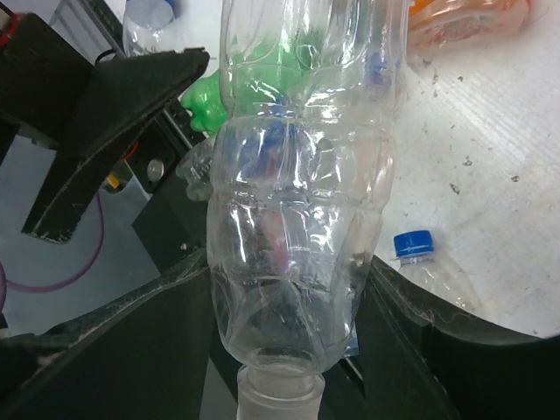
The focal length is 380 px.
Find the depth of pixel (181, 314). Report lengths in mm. 96 millimetres
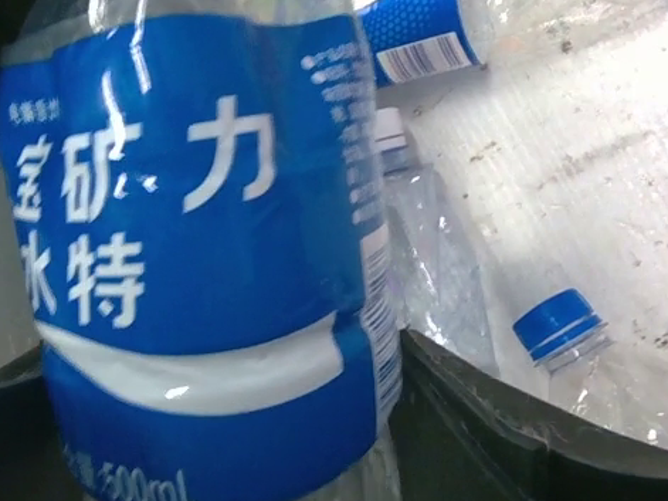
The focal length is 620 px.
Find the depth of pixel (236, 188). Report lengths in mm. 73 millimetres
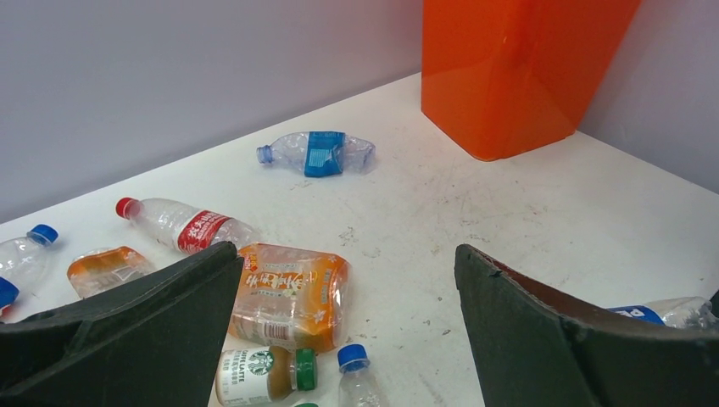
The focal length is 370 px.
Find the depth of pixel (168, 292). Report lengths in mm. 94 millimetres
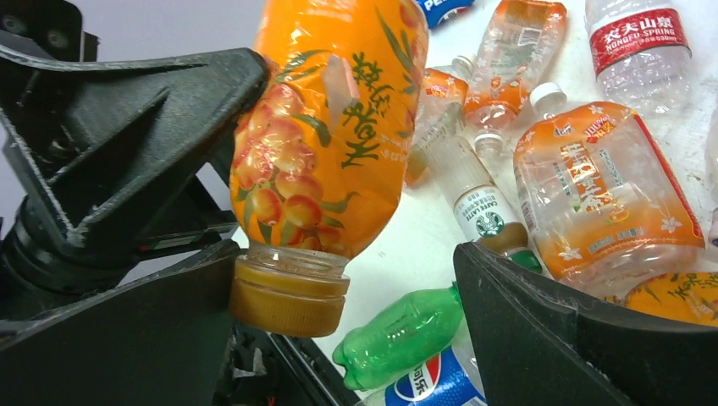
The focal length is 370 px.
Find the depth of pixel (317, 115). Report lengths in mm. 104 millimetres
